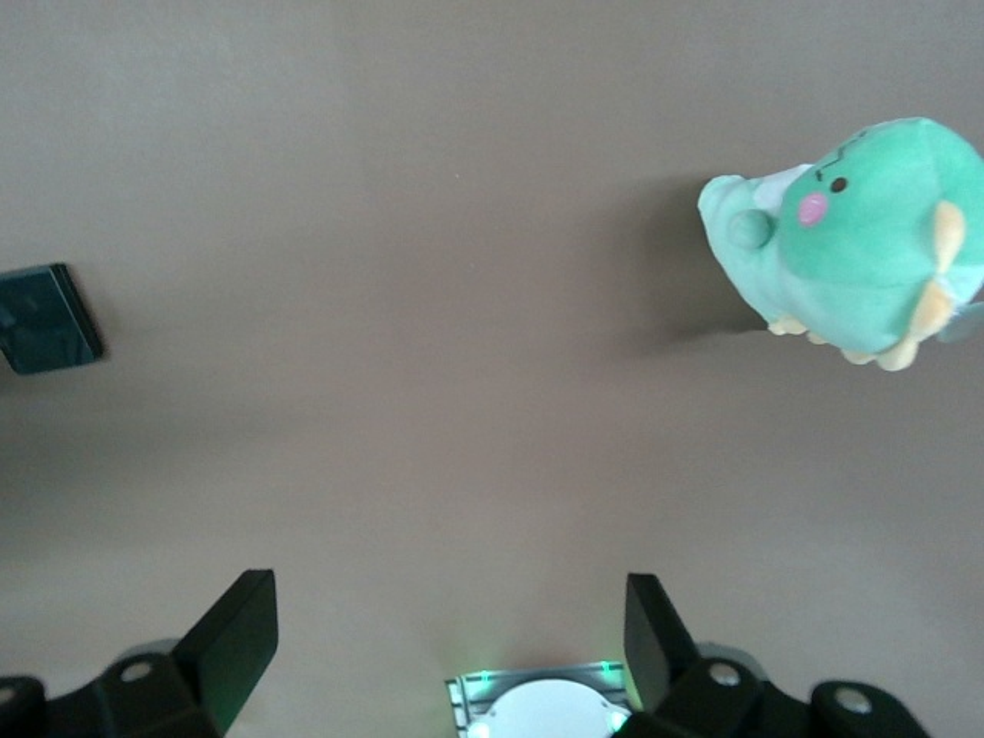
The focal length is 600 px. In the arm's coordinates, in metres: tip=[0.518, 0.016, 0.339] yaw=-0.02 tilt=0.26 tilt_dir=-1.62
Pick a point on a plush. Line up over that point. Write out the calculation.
Plush: at (852, 249)
Going straight down, the gripper lands at: (480, 291)
Error right in the picture ≈ 0.196 m
Error up in the picture ≈ 0.061 m
Picture right, in the arm's axes = (cos(yaw), sin(yaw)) = (cos(-0.02), sin(-0.02)) = (1.000, -0.020)
Picture up, in the arm's axes = (-sin(yaw), cos(yaw)) = (0.020, 1.000)
Move = error right × picture right + error up × picture up = 0.196 × (1.000, -0.020) + 0.061 × (0.020, 1.000) = (0.197, 0.057) m
New position = tip + move = (0.518, 0.016) + (0.197, 0.057) = (0.715, 0.073) m
Distance to move = √(0.197² + 0.057²) = 0.205 m
Lined up already (within 0.02 m)? 0.205 ≥ 0.02, so no
